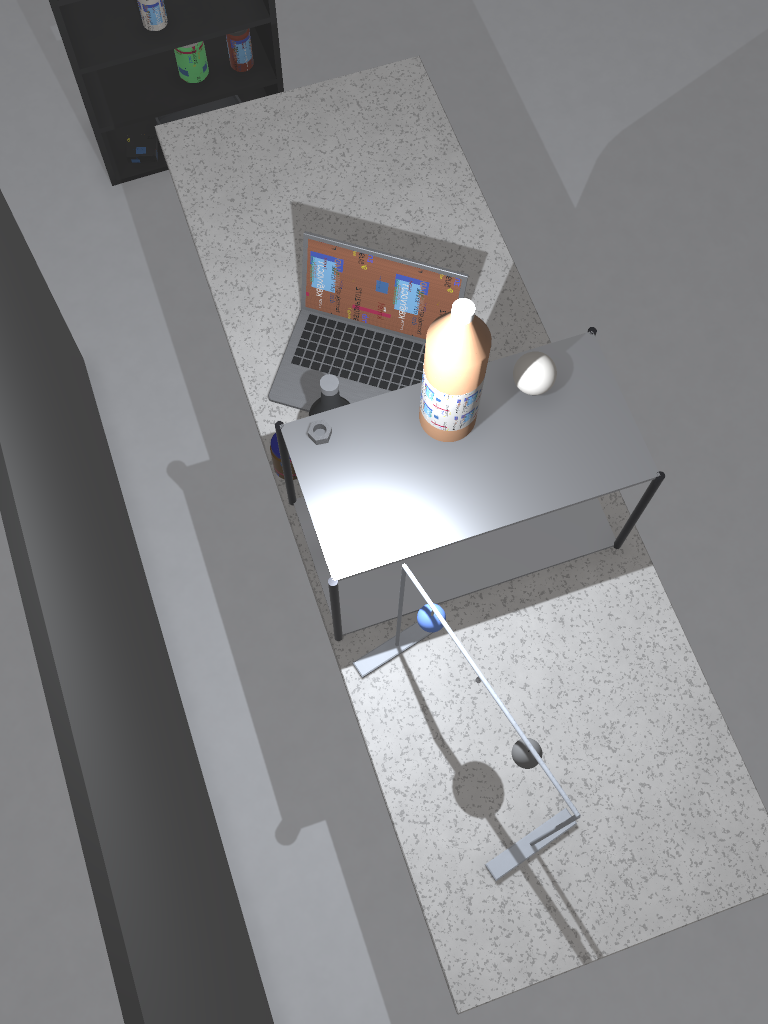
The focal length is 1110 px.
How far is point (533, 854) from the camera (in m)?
1.762
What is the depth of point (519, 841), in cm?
176.7
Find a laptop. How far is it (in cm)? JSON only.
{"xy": [361, 321], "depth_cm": 209.7}
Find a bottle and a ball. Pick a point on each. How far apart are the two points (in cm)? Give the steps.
Bottle: pixel (454, 372), depth ~ 148.0 cm
Ball: pixel (525, 755), depth ~ 142.6 cm
Gap in the image plane ~ 50.8 cm
Depth gap = 148.0 - 142.6 = 5.4 cm
Distance = sqrt(gap in the image plane**2 + depth gap**2) = sqrt(50.8**2 + 5.4**2) = 51.1 cm
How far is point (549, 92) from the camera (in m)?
3.340
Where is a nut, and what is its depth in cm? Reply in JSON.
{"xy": [320, 425], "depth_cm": 168.0}
